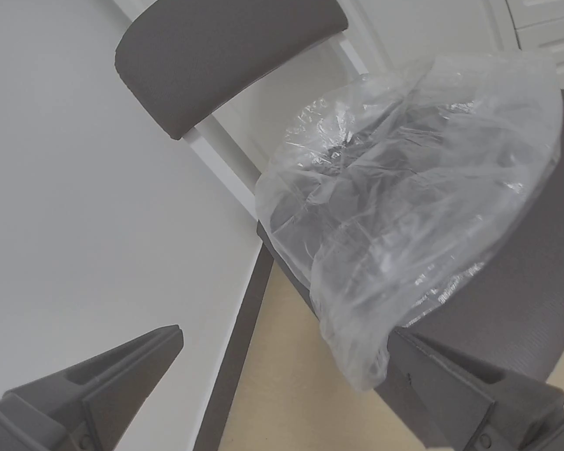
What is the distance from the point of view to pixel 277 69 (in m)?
0.48

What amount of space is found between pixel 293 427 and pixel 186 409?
296 millimetres

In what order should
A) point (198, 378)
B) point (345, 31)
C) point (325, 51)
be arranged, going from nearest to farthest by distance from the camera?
point (345, 31), point (325, 51), point (198, 378)

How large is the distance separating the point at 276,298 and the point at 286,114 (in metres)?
0.63

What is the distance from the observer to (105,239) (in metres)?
0.47

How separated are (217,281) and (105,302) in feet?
1.19

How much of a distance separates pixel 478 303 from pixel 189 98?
1.222 ft

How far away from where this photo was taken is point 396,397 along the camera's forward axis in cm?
10.3

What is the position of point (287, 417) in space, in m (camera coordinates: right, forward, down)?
(0.015, 0.498, 0.515)

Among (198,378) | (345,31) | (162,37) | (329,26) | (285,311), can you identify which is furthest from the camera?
(285,311)

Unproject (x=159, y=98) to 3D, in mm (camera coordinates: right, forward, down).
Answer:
(-167, 259, -171)

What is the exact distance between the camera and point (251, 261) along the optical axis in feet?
2.91

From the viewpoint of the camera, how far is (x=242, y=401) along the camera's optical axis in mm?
601

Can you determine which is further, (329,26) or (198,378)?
(198,378)

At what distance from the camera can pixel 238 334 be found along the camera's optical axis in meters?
0.73

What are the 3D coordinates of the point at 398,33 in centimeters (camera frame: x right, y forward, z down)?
(24.8, 35.3, -40.6)

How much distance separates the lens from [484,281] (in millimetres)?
107

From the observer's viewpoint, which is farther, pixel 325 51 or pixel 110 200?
pixel 110 200

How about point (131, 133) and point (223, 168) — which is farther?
point (131, 133)

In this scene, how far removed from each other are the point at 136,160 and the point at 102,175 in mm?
122

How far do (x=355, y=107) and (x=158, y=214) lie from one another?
0.59m

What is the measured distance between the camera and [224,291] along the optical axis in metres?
0.75

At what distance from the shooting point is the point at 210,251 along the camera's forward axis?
0.74 meters
